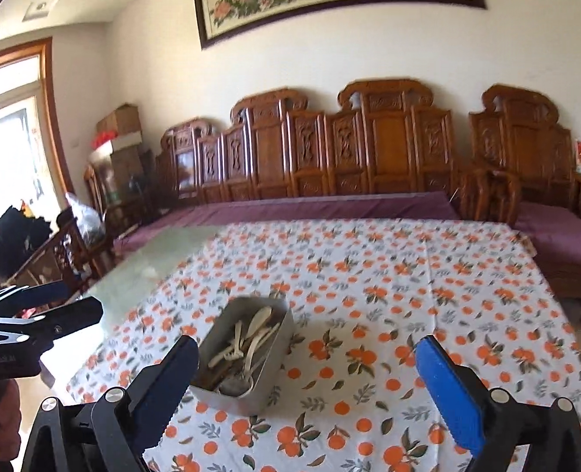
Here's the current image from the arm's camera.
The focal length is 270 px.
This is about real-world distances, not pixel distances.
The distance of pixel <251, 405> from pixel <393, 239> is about fifty-six centimetres.
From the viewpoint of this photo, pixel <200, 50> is one hundred fifty-one centimetres away.
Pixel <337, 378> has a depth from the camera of thirty-five centimetres.
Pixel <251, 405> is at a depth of thirty centimetres.
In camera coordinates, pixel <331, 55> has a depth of one hundred twenty-eight centimetres.
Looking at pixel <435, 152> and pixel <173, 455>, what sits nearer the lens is pixel <173, 455>.
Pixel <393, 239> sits sixty-nine centimetres from the camera.
